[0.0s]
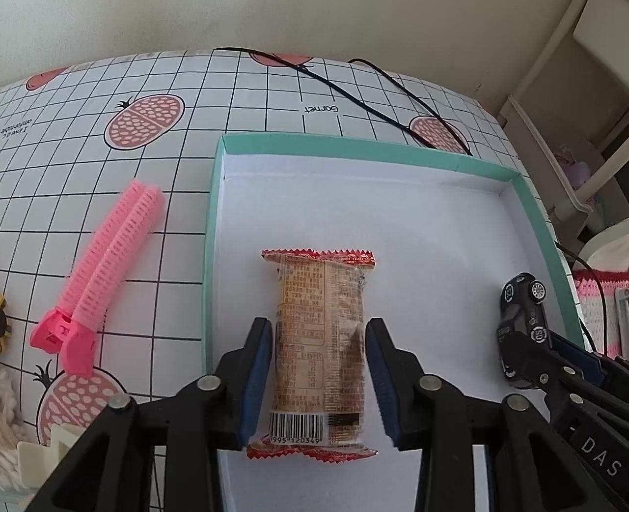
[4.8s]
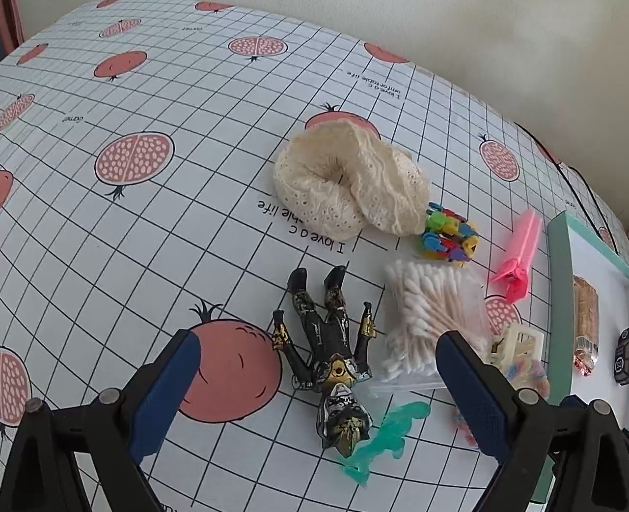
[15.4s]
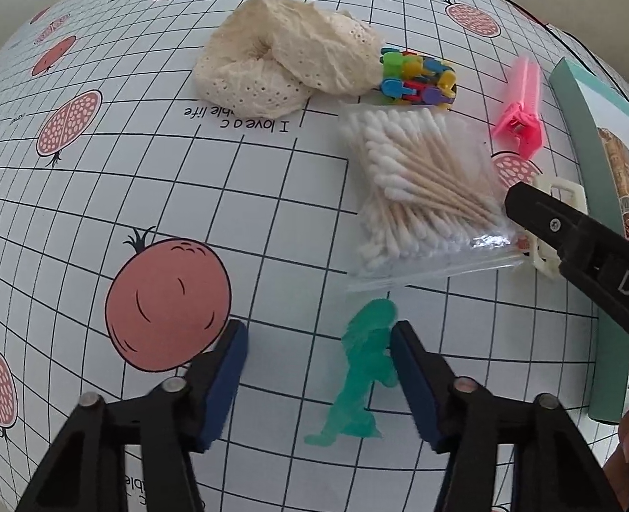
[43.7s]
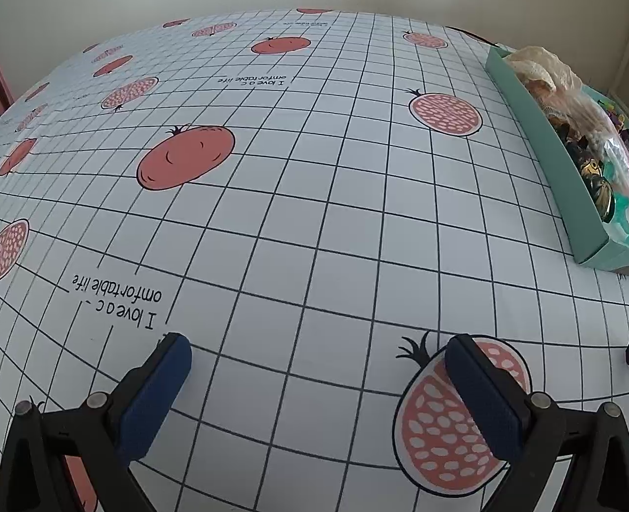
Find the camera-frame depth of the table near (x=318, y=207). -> 15.4 centimetres
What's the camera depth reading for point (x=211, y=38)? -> 33.4 centimetres
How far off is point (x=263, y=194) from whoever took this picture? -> 16.0 centimetres
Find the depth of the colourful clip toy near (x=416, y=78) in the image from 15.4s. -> 13.0 centimetres
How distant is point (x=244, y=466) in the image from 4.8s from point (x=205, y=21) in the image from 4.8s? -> 51.0 centimetres
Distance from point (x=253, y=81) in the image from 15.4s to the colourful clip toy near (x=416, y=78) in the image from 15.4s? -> 8.5 centimetres
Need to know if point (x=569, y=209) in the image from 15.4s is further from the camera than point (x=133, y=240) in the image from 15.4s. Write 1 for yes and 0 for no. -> 0
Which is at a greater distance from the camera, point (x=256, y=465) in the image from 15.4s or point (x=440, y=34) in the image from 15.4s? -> point (x=440, y=34) in the image from 15.4s
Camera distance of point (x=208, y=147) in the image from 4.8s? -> 22.2 centimetres
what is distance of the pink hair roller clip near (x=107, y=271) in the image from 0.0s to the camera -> 11.8 centimetres
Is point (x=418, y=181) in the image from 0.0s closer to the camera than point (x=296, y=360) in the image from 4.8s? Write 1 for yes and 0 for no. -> 0
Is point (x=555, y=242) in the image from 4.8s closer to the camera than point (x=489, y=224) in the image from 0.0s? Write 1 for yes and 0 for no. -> 0
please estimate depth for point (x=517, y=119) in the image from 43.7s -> 21.1 centimetres
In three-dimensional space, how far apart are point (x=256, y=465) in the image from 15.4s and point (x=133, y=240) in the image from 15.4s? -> 12.6 centimetres
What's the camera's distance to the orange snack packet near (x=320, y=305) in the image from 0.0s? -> 12.5 centimetres
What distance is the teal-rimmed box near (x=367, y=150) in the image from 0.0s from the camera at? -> 17.9 centimetres
